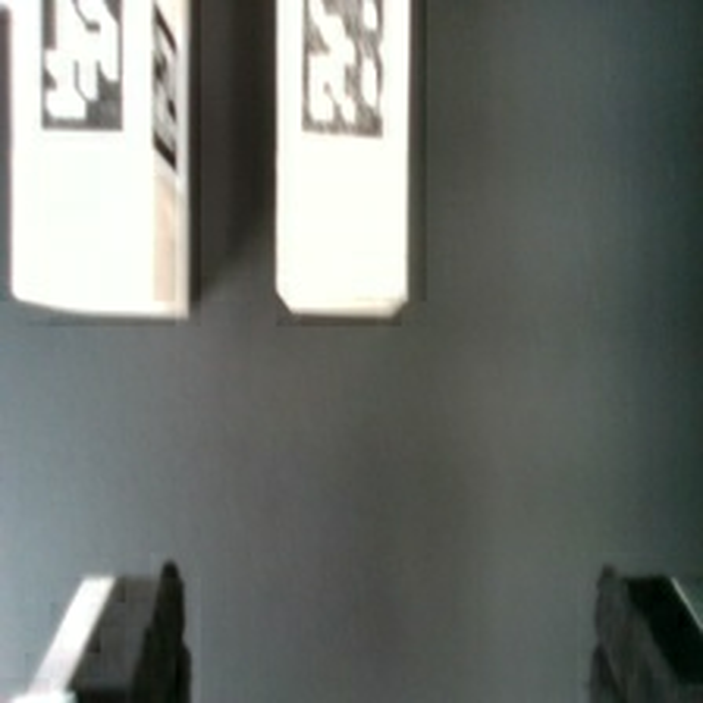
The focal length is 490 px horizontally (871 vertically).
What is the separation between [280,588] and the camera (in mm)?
144

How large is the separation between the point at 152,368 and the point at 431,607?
0.295ft

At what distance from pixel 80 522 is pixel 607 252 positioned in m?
0.16

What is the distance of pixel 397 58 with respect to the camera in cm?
11.5

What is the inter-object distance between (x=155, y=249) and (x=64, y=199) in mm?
20

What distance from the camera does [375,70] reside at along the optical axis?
0.12 metres

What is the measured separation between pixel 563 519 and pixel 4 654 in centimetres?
16.3

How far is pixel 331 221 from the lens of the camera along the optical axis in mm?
114

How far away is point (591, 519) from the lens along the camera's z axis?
150mm

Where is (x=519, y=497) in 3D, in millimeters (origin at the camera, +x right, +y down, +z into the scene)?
(49, 26, 149)

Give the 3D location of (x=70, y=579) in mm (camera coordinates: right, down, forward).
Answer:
(-81, 37, 140)

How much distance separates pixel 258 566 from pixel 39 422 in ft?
0.21

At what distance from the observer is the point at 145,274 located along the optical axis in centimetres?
11.3

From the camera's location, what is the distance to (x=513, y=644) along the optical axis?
148 millimetres

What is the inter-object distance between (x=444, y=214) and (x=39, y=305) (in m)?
0.12

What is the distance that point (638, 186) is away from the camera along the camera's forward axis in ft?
0.49

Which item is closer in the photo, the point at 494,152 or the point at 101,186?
the point at 101,186

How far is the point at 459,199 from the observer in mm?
147

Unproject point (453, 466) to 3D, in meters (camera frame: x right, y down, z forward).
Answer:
(0.029, 0.020, 0.148)

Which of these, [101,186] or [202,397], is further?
[202,397]

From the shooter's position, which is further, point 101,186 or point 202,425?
point 202,425
